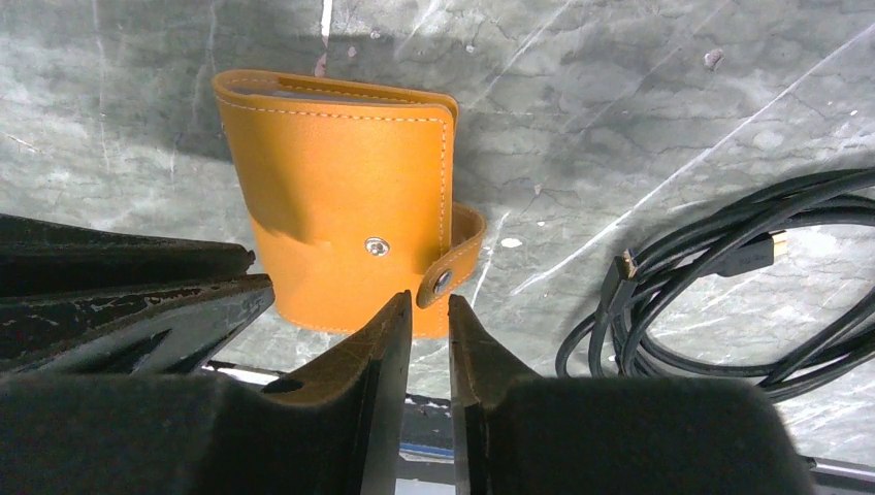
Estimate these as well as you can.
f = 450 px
### Is the orange card holder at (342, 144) within a radius of 10 cm around the gripper fingertips?
Yes

